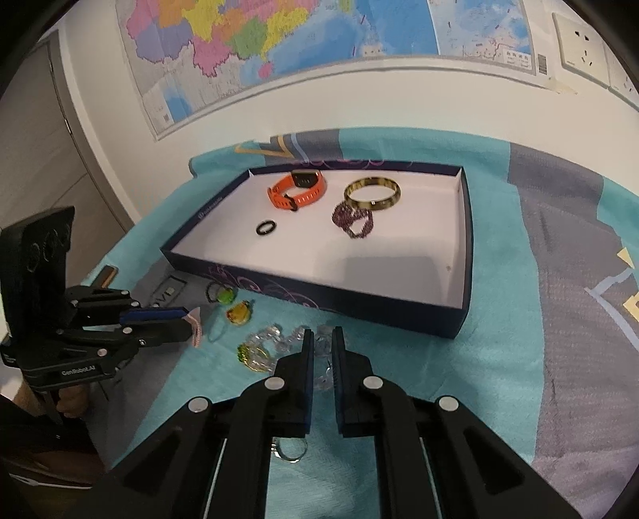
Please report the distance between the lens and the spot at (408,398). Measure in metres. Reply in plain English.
That's 0.070 m.
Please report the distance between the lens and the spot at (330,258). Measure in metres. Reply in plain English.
That's 0.205 m.
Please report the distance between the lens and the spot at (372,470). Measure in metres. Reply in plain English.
That's 0.095 m.
